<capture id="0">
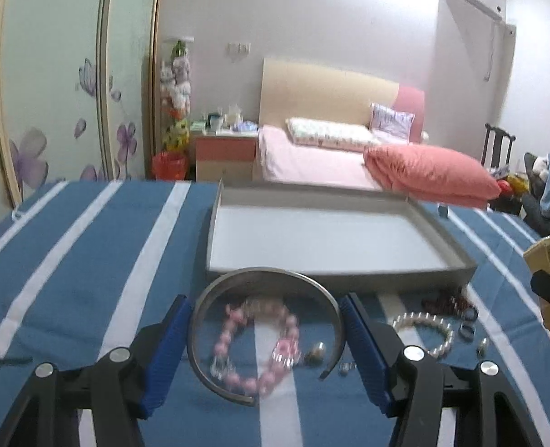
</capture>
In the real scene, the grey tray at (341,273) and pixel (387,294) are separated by 7 cm, point to point.
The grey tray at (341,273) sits 26 cm from the camera.
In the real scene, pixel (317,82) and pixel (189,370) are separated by 225 cm, point to point.
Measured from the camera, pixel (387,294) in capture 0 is 28 cm away.
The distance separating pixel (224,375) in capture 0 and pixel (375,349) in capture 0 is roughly 14 cm.
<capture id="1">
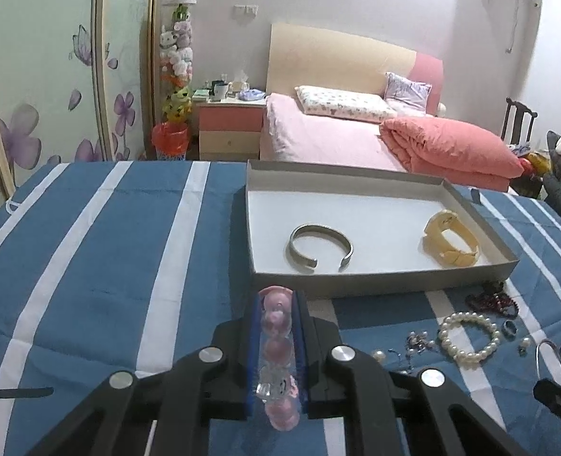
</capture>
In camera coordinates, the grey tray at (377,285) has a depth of 25 cm.
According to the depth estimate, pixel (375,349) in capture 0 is 8 cm from the camera.
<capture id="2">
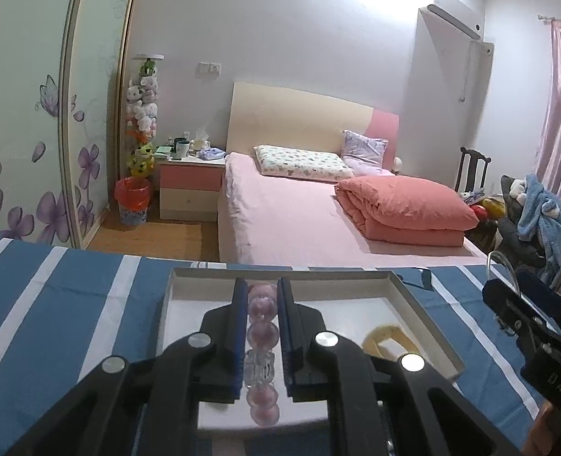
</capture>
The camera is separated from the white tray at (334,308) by 37 cm.
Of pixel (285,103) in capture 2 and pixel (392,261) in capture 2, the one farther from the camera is pixel (285,103) in capture 2.
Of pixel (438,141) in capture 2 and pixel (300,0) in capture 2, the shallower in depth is pixel (300,0) in capture 2.
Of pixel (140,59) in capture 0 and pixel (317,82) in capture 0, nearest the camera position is pixel (140,59) in capture 0.
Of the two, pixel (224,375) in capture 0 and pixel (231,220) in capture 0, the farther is pixel (231,220) in capture 0.
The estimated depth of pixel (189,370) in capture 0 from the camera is 19 cm.
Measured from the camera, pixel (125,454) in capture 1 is 5 cm away.
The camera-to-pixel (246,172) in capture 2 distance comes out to 178 cm.
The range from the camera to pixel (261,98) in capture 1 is 190 cm.
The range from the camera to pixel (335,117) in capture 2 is 213 cm.
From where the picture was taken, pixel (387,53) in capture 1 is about 189 cm away.
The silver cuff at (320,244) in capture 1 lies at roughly 31 cm from the camera.
